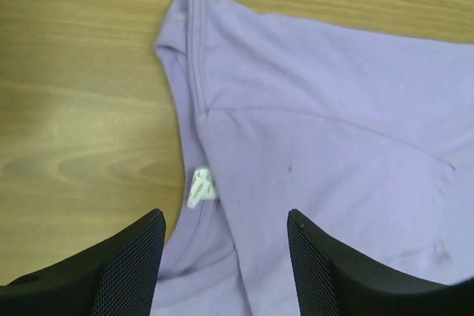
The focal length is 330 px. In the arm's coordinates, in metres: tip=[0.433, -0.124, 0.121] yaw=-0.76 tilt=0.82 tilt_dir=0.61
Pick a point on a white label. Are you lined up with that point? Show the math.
White label: at (202, 187)
Where the gripper would land if lowered straight down: (199, 184)
Offset right in the image: about 0.003 m
Offset up in the image: about -0.003 m
Image right, in the arm's axes = (cos(yaw), sin(yaw)) = (cos(-0.76), sin(-0.76)) = (0.725, -0.689)
Image up, in the arm's axes = (-sin(yaw), cos(yaw)) = (0.689, 0.725)
Move = offset right * image right + offset up * image up = 0.003 * (0.725, -0.689) + (-0.003) * (0.689, 0.725) = (0.000, -0.004) m
Target = tip + move = (0.433, -0.124) + (0.000, -0.004) = (0.433, -0.128) m
Distance to move = sqrt(0.000^2 + (-0.004)^2) = 0.004 m
Lined up (within 0.02 m)? 0.004 < 0.02, so yes
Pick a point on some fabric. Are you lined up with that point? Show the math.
Fabric: at (374, 133)
Where the gripper would land if lowered straight down: (199, 184)
Offset right in the image: about 0.153 m
Offset up in the image: about 0.039 m
Image right, in the arm's axes = (cos(yaw), sin(yaw)) = (cos(-0.76), sin(-0.76)) = (0.725, -0.689)
Image up, in the arm's axes = (-sin(yaw), cos(yaw)) = (0.689, 0.725)
Move = offset right * image right + offset up * image up = 0.153 * (0.725, -0.689) + 0.039 * (0.689, 0.725) = (0.138, -0.077) m
Target = tip + move = (0.433, -0.124) + (0.138, -0.077) = (0.571, -0.201) m
Distance to move = sqrt(0.138^2 + (-0.077)^2) = 0.158 m
Lined up (within 0.02 m)? 0.158 >= 0.02, so no
